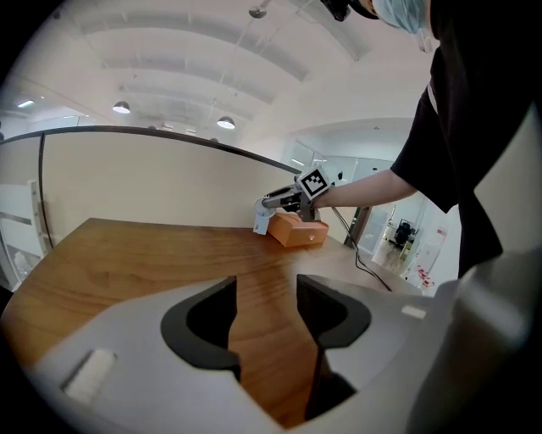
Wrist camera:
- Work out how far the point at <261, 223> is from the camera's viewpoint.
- The depth is 44.5 cm.
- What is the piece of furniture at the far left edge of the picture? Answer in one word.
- Chair
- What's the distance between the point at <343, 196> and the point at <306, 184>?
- My estimate is 10.0 cm.
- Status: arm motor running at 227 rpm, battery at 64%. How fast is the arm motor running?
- The arm motor is running at 227 rpm.
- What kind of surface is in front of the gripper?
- A brown wooden tabletop
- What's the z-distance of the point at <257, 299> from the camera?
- That's 20.0 cm.
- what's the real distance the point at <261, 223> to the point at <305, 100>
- About 327.0 cm apart.
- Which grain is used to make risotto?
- Rice, usually arborio
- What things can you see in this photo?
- Table, orange box, person, gripper, ceiling lamps, cable
